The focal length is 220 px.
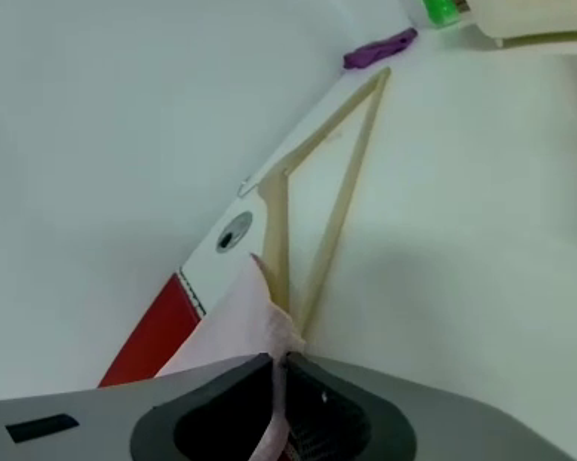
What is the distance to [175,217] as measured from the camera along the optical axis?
343 millimetres

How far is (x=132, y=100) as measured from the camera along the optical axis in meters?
0.280

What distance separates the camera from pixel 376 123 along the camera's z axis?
235 mm

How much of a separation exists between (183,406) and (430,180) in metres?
0.184

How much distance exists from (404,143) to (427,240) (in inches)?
4.34

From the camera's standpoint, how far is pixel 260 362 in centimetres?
9.0

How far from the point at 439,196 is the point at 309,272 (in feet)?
0.338

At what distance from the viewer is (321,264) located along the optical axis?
157mm

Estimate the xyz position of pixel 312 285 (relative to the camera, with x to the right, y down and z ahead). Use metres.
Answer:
(0.017, 0.038, 0.151)

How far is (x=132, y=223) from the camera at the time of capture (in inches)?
12.05

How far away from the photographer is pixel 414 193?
0.480 ft

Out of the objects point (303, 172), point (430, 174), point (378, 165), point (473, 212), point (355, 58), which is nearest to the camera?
point (473, 212)

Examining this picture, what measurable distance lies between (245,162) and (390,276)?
1.125 ft

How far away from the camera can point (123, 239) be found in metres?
0.300

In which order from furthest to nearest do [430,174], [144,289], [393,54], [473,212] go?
[393,54]
[144,289]
[430,174]
[473,212]

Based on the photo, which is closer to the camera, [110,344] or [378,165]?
[378,165]

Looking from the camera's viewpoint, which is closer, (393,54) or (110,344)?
(110,344)

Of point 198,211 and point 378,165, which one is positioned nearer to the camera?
point 378,165

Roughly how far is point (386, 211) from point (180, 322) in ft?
0.818

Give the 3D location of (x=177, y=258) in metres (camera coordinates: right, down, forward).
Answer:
(-0.188, 0.046, 0.351)

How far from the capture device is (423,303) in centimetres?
10.1

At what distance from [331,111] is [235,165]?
18.7 centimetres

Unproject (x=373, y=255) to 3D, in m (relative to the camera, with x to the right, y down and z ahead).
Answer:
(0.054, 0.016, 0.138)
